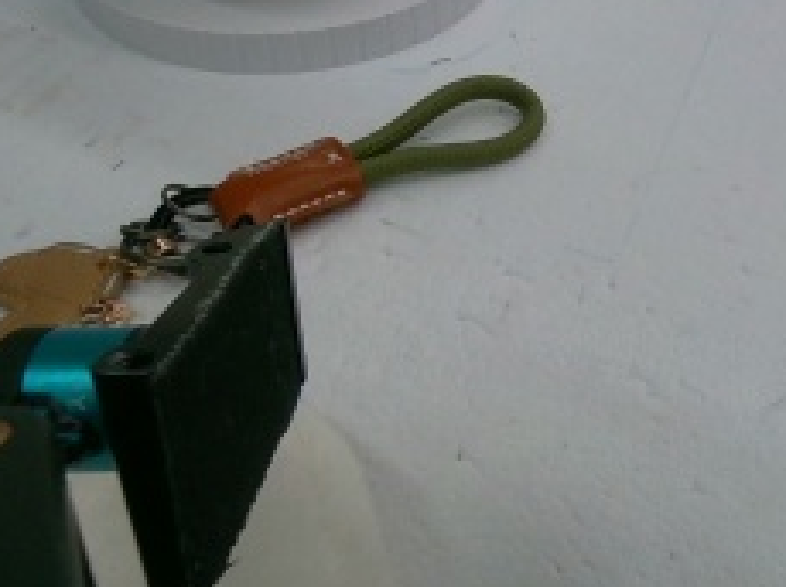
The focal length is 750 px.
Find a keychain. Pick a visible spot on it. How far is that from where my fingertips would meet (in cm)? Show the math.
Where the fingertips would meet: pixel (553, 349), depth ≈ 11.2 cm
Keychain: pixel (56, 284), depth ≈ 18.4 cm
Ahead = object depth - fingertip depth = 18.4 - 11.2 = 7.2 cm
Right of the fingertips ≈ -11.8 cm
Down from the fingertips ≈ -1.2 cm
Straight-line distance = sqrt(ahead^2 + right^2 + down^2) = sqrt(7.2^2 + (-11.8)^2 + (-1.2)^2) = 13.9 cm
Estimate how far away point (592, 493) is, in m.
0.16
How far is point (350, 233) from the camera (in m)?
0.21
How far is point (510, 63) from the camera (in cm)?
25.8
